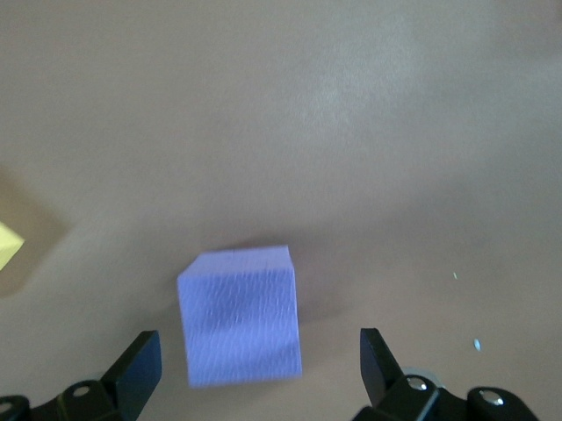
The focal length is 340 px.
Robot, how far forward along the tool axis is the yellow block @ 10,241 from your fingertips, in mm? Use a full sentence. In the pointing direction, the distance still to close between the jaws and the yellow block @ 10,241 is 60 mm.
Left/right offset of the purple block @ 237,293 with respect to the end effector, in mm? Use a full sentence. I need to move sideways to line up with the purple block @ 237,293, and the move is 12 mm left.
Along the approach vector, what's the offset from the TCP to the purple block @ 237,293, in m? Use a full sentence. The forward offset of the purple block @ 237,293 from the gripper's fingertips along the tool axis is 0.011 m.
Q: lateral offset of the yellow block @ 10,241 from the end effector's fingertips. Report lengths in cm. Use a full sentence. To line the gripper up with the yellow block @ 10,241, it needs to move 16.5 cm left.
